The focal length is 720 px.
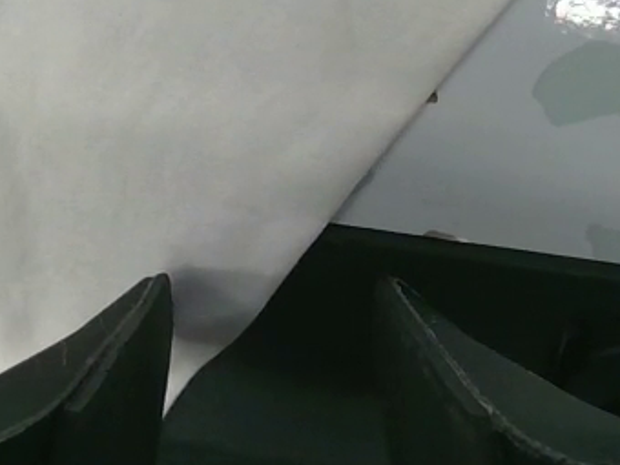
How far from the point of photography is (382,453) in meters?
0.169

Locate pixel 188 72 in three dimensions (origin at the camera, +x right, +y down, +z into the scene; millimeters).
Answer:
(-23, -30, 134)

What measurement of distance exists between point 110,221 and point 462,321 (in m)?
0.077

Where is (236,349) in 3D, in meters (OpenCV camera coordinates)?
(-0.017, 0.026, 0.162)

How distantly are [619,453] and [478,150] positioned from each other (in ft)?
0.258

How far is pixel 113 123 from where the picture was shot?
5.57 inches

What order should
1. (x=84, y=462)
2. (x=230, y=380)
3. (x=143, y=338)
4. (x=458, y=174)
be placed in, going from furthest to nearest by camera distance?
(x=230, y=380)
(x=458, y=174)
(x=143, y=338)
(x=84, y=462)

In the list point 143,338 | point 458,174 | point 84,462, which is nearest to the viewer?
point 84,462

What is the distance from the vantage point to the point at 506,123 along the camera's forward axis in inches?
5.17

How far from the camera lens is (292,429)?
16.9 centimetres

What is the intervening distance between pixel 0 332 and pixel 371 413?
89mm

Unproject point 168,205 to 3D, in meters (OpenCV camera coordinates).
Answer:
(-0.029, -0.006, 0.148)

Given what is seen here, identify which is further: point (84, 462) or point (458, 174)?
point (458, 174)

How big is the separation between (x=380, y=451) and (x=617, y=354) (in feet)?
0.189

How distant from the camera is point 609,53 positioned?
123 millimetres

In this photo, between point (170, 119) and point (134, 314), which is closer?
point (134, 314)

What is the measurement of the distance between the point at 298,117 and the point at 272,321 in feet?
0.154

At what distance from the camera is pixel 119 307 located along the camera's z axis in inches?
4.90

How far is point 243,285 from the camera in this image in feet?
0.501

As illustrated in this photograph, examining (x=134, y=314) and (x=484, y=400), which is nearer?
(x=484, y=400)

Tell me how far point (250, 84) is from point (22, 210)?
0.060 metres

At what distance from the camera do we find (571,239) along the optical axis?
140 mm

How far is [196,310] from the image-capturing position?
15.8cm
